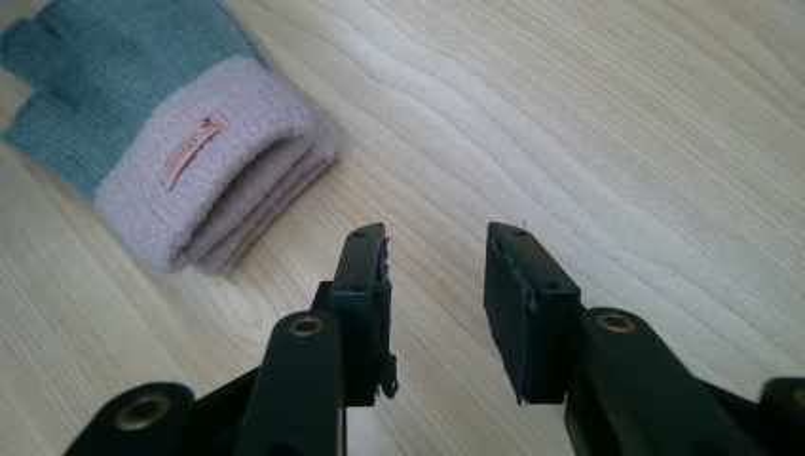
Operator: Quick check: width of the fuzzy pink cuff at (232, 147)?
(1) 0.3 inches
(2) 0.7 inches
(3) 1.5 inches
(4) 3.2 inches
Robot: (4) 3.2 inches
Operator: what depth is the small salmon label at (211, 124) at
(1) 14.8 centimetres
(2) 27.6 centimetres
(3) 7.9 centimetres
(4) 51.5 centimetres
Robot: (1) 14.8 centimetres
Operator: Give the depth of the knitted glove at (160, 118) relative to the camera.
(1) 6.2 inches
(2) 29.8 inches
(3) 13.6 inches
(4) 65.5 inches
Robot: (1) 6.2 inches
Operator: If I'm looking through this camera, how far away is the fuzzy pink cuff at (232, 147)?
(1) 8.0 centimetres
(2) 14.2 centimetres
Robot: (2) 14.2 centimetres
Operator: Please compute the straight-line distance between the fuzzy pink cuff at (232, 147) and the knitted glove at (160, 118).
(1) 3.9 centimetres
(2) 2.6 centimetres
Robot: (1) 3.9 centimetres
